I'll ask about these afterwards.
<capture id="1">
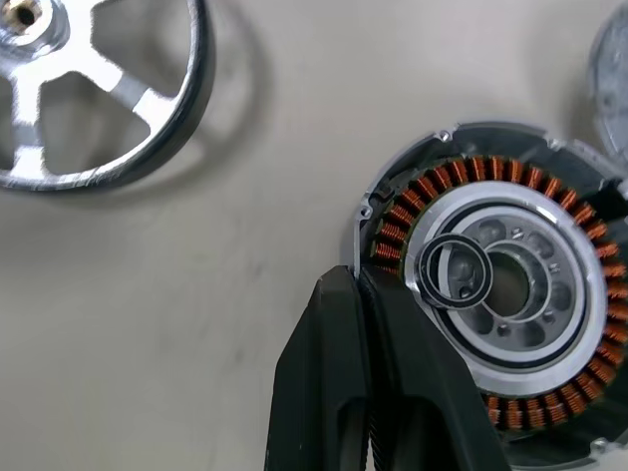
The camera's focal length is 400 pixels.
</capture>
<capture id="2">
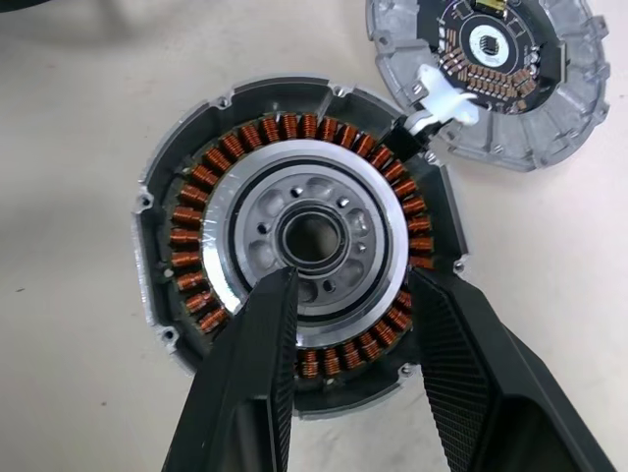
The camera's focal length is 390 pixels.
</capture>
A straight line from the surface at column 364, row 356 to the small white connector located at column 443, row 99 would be 8 centimeters long.
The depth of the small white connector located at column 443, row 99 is 12 centimeters.
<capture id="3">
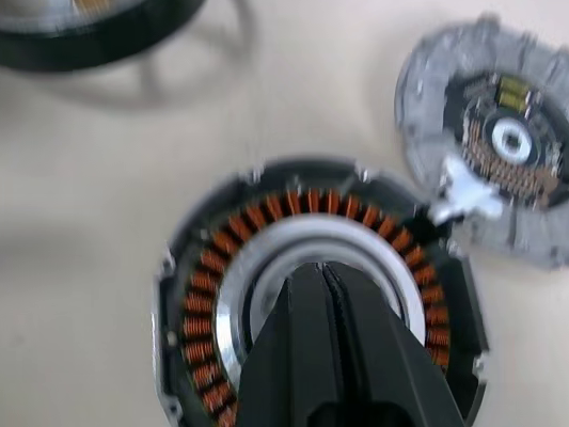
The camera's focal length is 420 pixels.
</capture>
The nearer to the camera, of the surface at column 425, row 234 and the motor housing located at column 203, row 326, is the motor housing located at column 203, row 326.
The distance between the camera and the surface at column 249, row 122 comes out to 15 centimeters.
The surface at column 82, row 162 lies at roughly 13 centimeters from the camera.
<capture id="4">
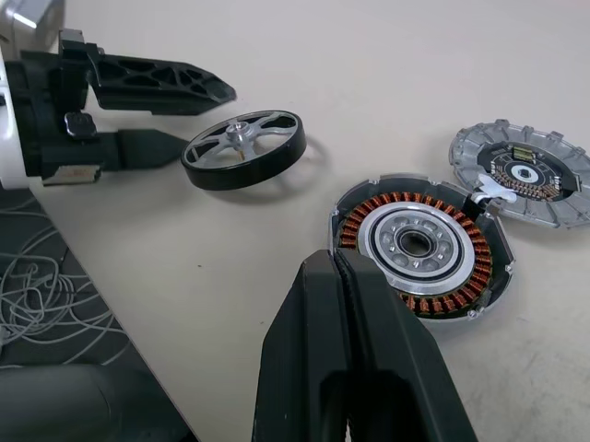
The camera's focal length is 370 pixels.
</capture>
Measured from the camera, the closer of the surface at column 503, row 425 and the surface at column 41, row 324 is the surface at column 503, row 425.
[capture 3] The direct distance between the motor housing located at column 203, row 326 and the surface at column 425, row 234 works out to 7 centimeters.
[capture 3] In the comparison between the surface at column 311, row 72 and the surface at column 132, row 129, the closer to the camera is the surface at column 132, row 129.
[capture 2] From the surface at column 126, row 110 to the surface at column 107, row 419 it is 9 centimeters.
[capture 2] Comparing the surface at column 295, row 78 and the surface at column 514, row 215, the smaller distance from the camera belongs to the surface at column 295, row 78.
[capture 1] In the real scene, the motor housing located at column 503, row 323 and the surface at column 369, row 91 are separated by 8 centimeters, point to point.
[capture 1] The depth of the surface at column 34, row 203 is 10 centimeters.
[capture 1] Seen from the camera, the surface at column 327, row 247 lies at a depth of 12 centimeters.
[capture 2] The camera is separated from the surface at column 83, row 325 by 11 centimeters.
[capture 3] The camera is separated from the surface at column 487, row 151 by 14 centimeters.
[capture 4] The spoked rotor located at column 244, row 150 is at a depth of 23 centimeters.
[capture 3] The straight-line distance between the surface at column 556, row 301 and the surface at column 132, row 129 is 16 centimeters.
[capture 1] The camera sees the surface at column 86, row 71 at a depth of 11 centimeters.
